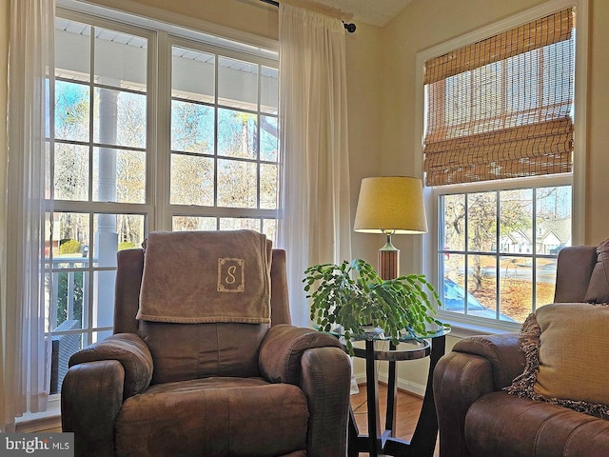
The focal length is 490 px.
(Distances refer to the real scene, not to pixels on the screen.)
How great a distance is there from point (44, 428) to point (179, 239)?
1.16m

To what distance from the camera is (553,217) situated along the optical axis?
8.60 ft

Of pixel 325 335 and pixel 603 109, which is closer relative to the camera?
pixel 325 335

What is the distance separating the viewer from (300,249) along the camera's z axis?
9.75ft

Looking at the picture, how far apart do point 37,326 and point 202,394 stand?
3.74 ft

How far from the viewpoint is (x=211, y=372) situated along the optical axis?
202 cm

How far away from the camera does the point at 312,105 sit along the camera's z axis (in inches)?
121

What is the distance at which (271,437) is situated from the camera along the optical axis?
158 cm

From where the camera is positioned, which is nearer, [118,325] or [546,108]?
[118,325]

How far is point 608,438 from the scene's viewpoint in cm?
129

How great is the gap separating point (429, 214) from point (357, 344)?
1.42 metres

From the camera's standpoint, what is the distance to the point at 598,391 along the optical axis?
1524 mm

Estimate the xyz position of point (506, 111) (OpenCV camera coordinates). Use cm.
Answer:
(113, -65, 275)

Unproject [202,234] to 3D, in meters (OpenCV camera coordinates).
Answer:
(-0.47, 0.03, 2.26)

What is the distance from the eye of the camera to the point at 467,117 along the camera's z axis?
297cm

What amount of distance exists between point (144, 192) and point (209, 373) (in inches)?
46.4

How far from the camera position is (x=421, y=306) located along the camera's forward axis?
203 centimetres

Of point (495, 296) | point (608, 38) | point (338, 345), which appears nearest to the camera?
point (338, 345)

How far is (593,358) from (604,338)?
0.08 meters

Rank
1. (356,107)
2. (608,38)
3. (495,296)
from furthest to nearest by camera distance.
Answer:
(356,107)
(495,296)
(608,38)

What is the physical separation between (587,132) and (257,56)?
6.24ft

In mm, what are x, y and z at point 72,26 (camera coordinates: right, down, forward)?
(-1187, -1036, 2535)
